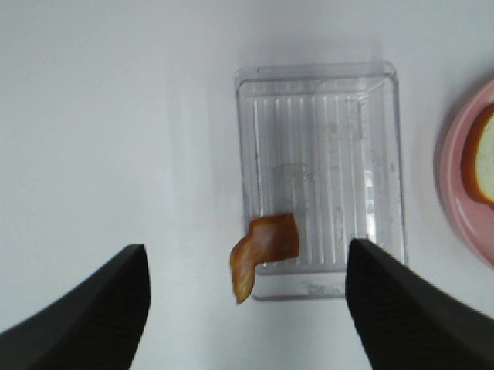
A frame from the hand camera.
The left/right gap between the gripper fingers and the bread slice measures 20.8 cm right.
For the fingertips to be even with the bread slice, the arm must advance 21.7 cm.
Measured left/right from the fingertips, the plate at [471, 216] sits 21.4 cm right.
In this image, the depth of the plate at [471, 216] is roughly 36.0 cm.
